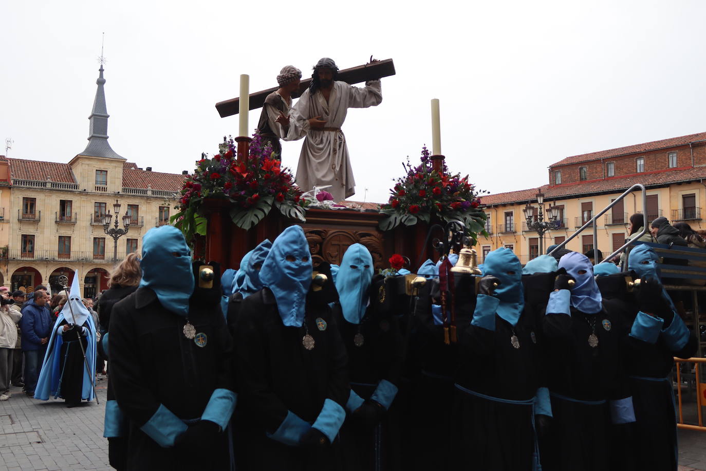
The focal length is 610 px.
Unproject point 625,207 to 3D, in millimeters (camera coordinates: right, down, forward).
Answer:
(20331, -2050, 45406)

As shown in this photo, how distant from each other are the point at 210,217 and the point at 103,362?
10044 millimetres

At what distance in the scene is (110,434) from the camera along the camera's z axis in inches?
138

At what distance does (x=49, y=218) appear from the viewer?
167 ft

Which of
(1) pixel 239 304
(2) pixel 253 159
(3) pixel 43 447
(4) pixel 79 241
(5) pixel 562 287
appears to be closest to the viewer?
(1) pixel 239 304

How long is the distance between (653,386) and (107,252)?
53029 mm

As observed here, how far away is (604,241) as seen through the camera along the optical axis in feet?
154

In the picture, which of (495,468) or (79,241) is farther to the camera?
(79,241)

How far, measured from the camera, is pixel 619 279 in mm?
5234

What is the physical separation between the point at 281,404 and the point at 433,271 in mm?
1659

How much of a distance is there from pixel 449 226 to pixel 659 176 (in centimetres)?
4595

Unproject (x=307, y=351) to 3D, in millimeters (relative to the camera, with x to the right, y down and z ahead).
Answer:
(-274, 690, 3623)

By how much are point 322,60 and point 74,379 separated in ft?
24.4

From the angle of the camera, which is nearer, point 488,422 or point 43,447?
point 488,422

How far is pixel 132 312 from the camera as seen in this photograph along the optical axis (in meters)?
3.32

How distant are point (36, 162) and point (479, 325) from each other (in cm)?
5815

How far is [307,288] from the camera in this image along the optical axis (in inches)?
145

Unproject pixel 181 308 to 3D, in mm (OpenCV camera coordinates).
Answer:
(-955, 407, 3381)

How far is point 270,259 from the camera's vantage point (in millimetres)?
3666

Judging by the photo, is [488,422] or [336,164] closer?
[488,422]

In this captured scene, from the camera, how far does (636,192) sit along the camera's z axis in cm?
4266

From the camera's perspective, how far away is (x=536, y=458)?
4.11 metres

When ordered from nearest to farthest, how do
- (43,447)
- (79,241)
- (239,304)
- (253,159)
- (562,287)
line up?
(239,304) < (562,287) < (253,159) < (43,447) < (79,241)
